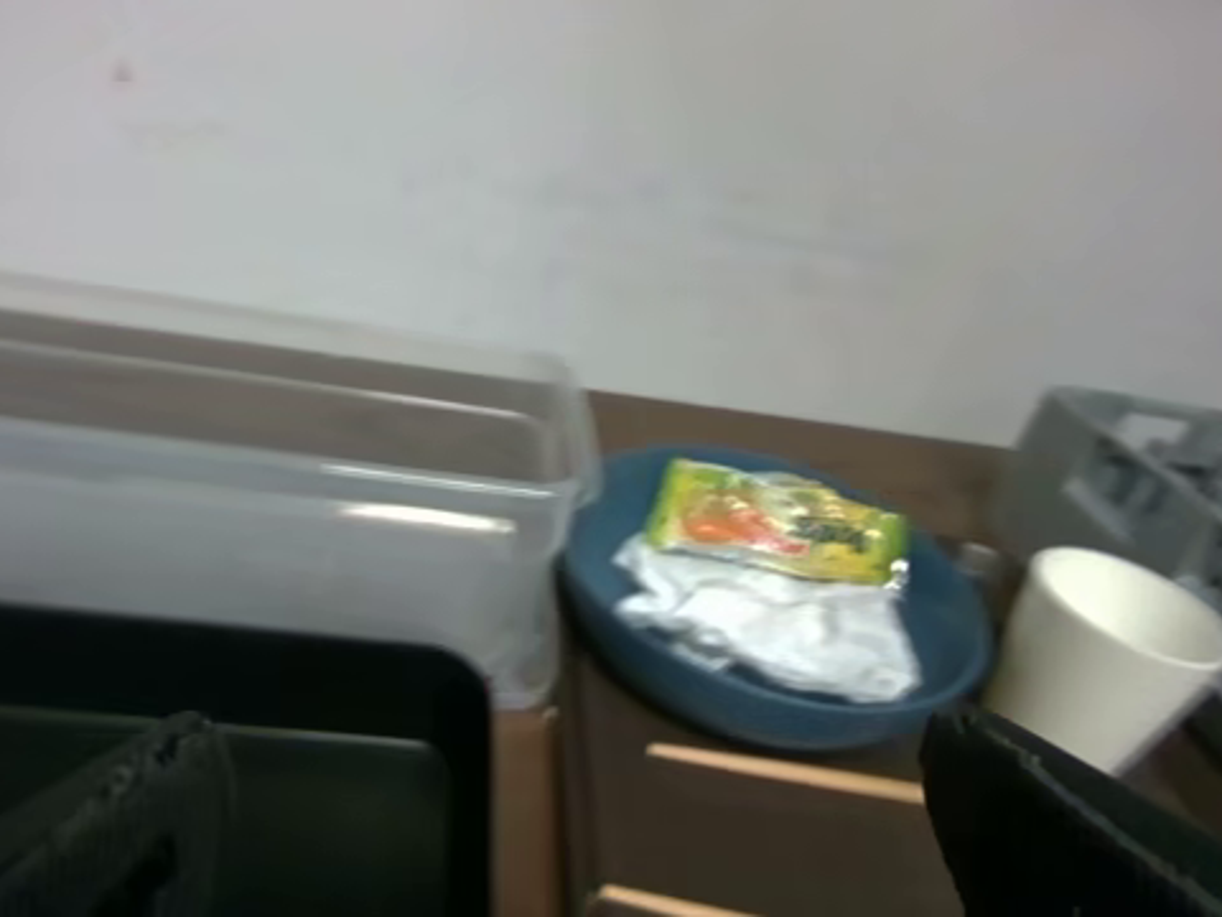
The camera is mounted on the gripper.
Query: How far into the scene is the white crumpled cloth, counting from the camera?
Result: Around 15.0 inches
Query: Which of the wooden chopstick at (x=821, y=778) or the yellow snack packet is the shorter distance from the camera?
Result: The wooden chopstick
